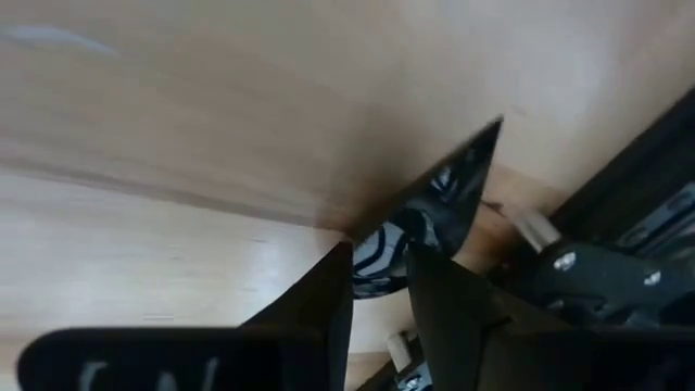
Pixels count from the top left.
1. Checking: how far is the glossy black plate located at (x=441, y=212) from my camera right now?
about 12 cm
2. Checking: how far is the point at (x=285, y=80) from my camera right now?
about 8 cm
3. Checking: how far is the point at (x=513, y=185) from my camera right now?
about 13 cm
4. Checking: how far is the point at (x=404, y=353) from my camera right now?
about 19 cm
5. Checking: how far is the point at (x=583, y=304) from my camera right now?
about 17 cm
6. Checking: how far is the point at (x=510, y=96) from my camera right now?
about 11 cm
